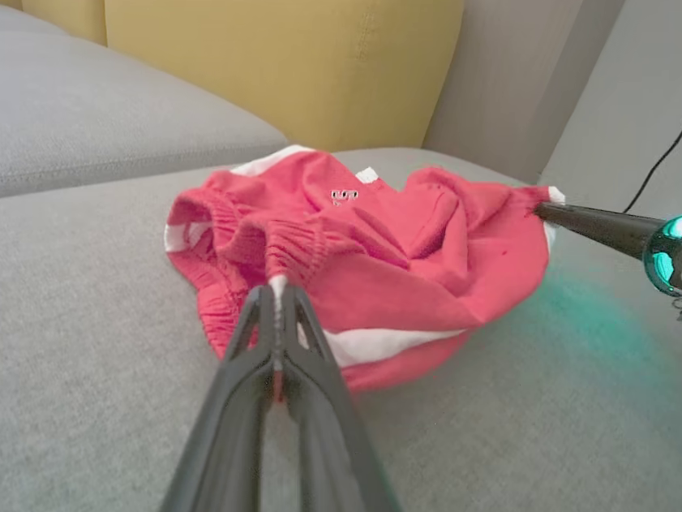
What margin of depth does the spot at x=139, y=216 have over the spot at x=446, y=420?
0.085 m
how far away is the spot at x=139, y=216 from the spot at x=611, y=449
0.329 m
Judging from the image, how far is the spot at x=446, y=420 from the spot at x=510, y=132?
0.771 m
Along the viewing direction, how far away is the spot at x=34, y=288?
0.193 m
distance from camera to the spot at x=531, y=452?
0.201 m
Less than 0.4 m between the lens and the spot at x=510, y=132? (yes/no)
No
